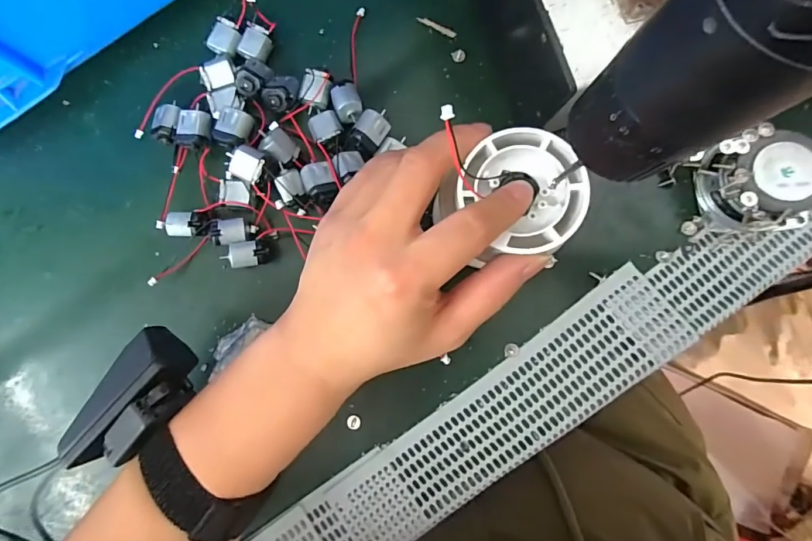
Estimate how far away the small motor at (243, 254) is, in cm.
27.3
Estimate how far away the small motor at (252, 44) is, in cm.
28.5
